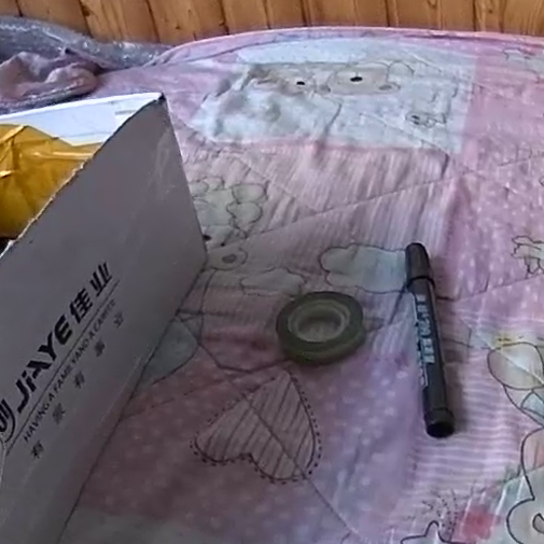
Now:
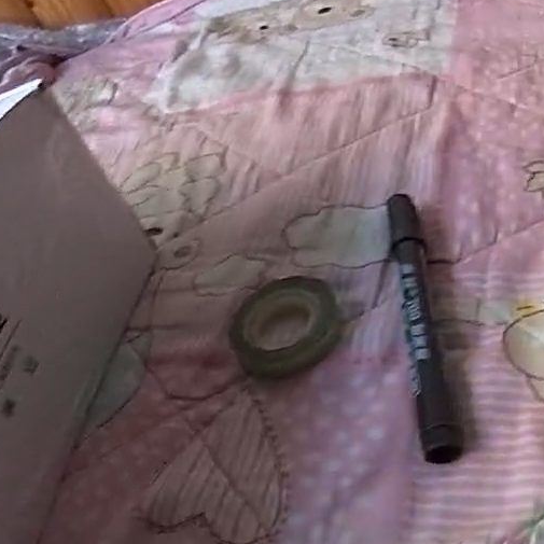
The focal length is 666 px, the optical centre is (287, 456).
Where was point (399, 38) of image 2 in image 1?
[419, 116]
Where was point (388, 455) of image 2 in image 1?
[398, 427]
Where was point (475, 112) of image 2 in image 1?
[477, 190]
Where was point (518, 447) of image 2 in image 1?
[495, 431]
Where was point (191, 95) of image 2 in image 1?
[234, 130]
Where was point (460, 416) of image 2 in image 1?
[454, 406]
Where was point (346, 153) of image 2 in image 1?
[372, 204]
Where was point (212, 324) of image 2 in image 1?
[258, 317]
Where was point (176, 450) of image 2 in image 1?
[226, 407]
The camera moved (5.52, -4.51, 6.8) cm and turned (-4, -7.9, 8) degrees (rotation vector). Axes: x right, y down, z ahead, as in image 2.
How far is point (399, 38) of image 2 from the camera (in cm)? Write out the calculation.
Same point in image 1: (419, 116)
Lens distortion: too large to triangulate
Estimated depth ≈ 38.3 cm
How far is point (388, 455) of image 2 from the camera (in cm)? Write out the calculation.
Same point in image 1: (398, 427)
Lens distortion: small
With the camera's turn undone = (398, 427) rotated by (4, 7.9, -8) degrees = (487, 356)
Disparity in x = 487 - 388 = 99 px
Pixels from centre = 487 - 287 = 200 px
Depth = (focal length · move right - pixels from centre · move ahead) / disparity = (666 · 5.52 - 200 · 6.8) / 99 = (3676.32 - 1360) / 99 = 2316.32 / 99 = 23.4 cm
